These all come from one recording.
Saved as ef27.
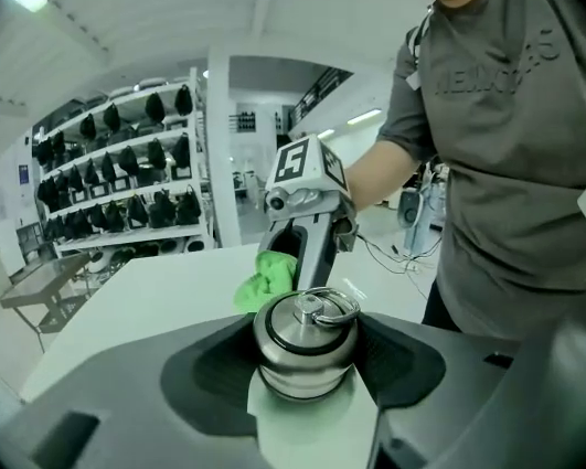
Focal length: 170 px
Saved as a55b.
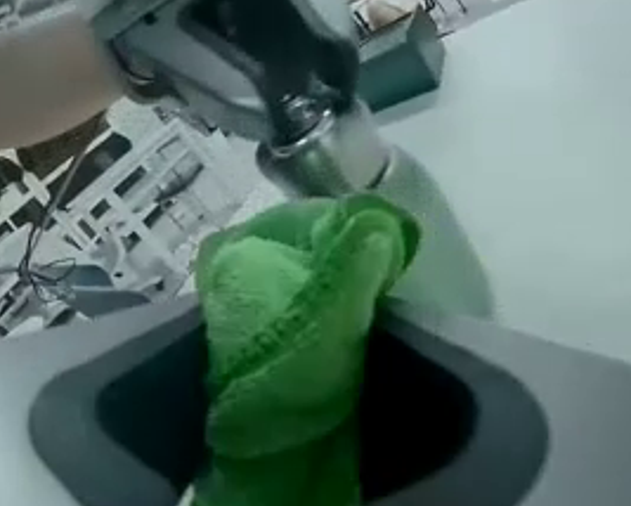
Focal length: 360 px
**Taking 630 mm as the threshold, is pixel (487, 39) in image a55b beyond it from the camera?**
No.

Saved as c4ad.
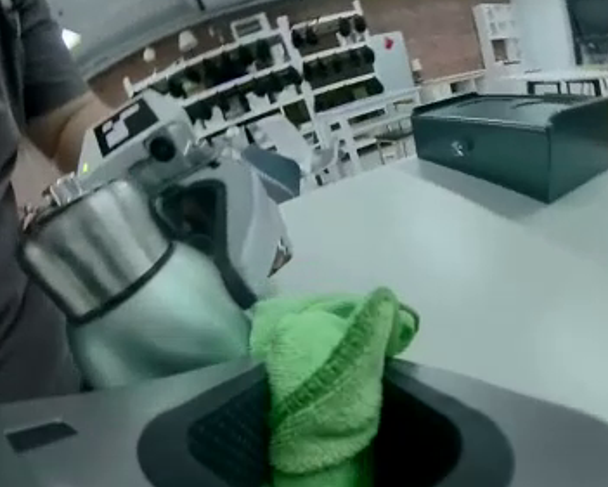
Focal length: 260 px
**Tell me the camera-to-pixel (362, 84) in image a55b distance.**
420 mm.

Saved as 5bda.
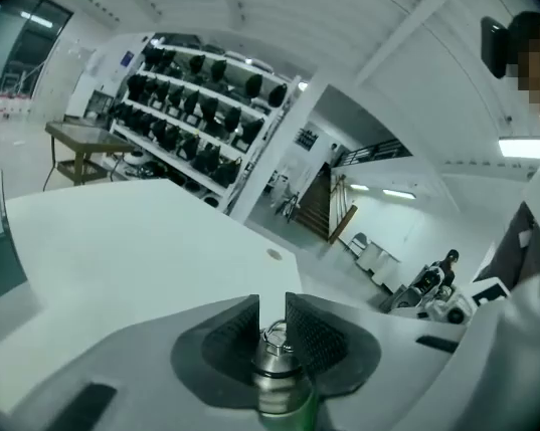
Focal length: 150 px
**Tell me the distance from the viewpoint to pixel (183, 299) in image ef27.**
308 mm.

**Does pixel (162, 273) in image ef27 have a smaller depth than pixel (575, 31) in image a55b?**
No.

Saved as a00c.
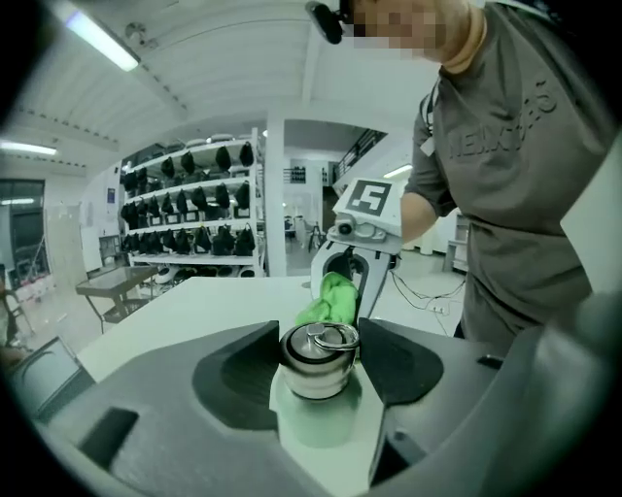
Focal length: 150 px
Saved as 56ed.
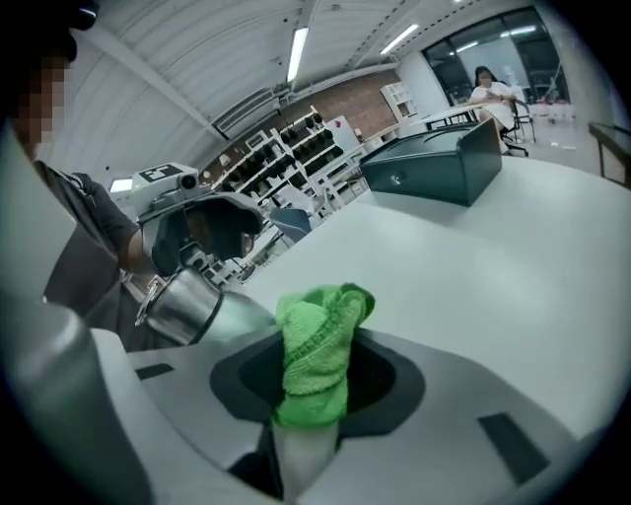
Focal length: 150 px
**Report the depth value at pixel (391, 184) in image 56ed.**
260 mm.

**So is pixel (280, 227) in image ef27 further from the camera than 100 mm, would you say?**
Yes.

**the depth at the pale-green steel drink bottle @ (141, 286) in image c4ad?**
84 mm.

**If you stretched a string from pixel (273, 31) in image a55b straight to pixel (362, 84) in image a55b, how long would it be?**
291 mm.

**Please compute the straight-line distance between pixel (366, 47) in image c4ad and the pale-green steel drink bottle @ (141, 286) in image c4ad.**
3759 mm.

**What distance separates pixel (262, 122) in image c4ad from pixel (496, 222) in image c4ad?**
2145 mm.

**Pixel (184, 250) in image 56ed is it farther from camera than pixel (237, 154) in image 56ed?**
No.

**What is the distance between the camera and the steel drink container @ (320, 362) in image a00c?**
71 mm.

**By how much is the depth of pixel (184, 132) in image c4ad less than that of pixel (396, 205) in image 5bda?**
3310 mm.

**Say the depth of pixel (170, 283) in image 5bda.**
202 mm.

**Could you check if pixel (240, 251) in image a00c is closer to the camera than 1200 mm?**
No.

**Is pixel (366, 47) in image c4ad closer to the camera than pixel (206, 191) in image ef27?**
No.

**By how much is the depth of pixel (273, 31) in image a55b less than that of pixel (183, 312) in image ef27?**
112 mm.

